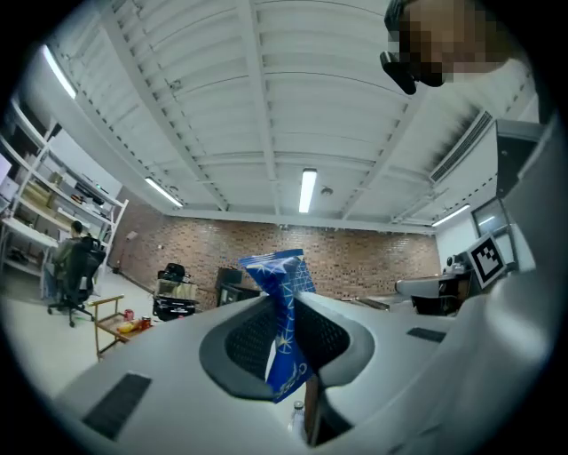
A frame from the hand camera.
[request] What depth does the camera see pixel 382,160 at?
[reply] Approx. 1.98 meters
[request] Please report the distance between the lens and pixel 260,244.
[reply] Approx. 4.01 meters
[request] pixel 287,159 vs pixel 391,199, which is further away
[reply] Pixel 391,199
